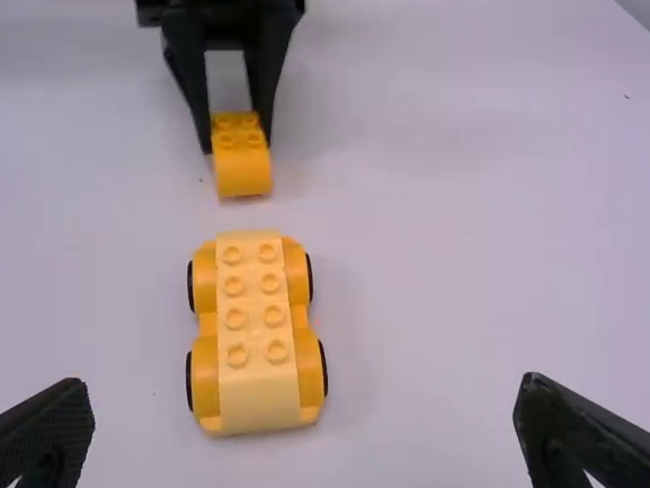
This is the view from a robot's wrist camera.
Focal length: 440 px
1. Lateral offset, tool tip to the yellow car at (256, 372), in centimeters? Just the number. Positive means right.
-1.8
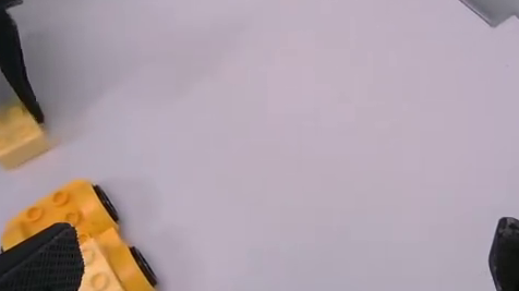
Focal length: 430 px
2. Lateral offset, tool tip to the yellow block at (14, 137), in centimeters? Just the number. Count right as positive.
-18.1
